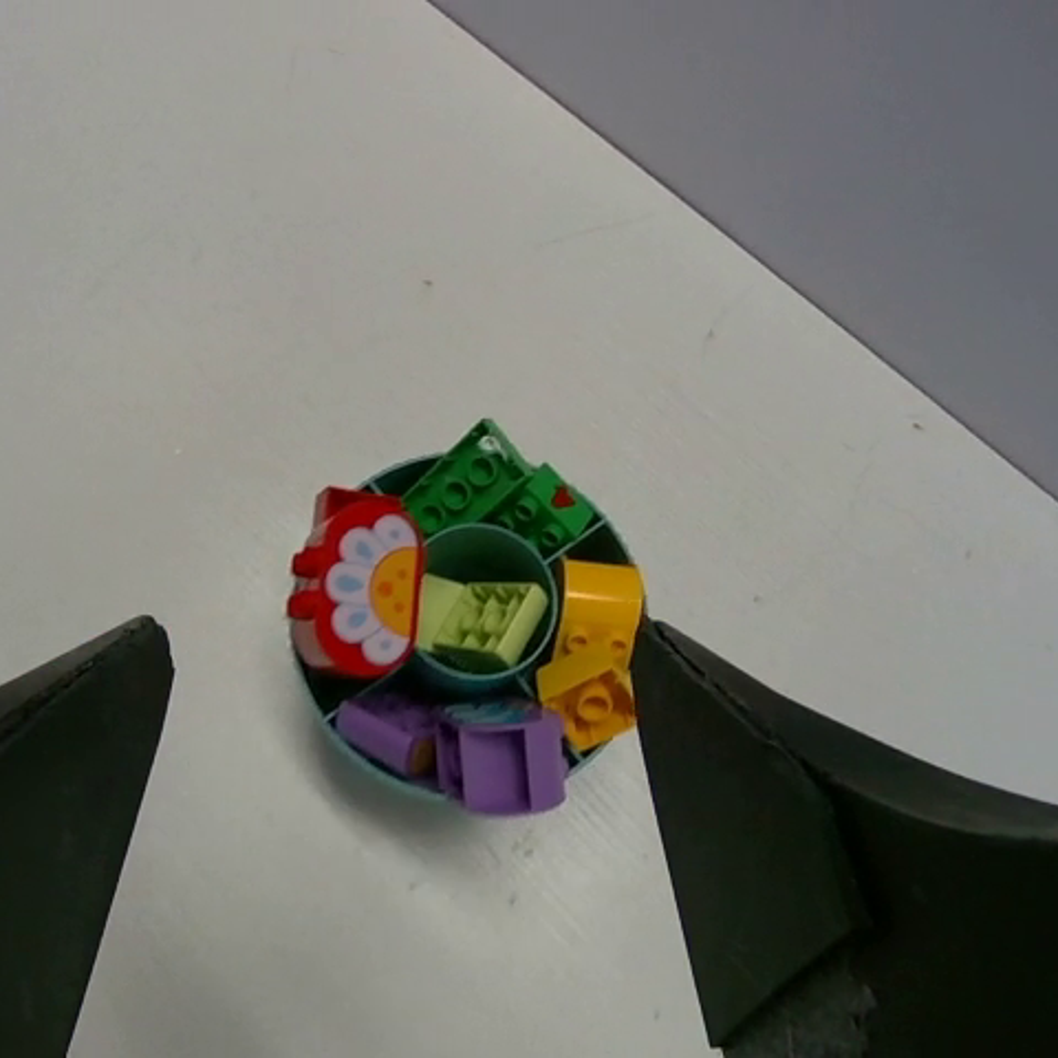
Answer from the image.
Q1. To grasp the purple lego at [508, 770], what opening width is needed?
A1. 3.2 cm

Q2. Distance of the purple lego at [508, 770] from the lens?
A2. 30.8 cm

